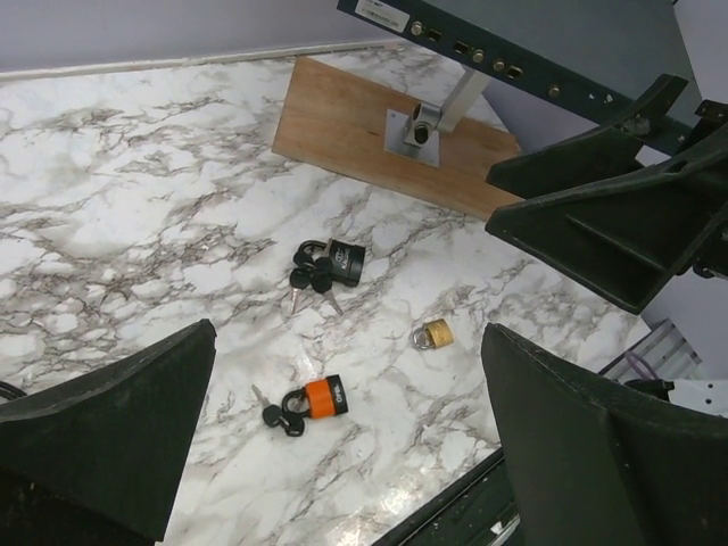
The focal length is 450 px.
From this vantage point, how far off is point [125, 486]? (Unit: mm) Reply in plain English.

Approximately 95 mm.

From this vantage point, how far off is point [91, 408]? (Unit: mm) Reply in plain English.

Approximately 83 mm.

From this vantage point, how far off is point [486, 122]? (Unit: mm) Reply in plain English.

Approximately 879 mm.

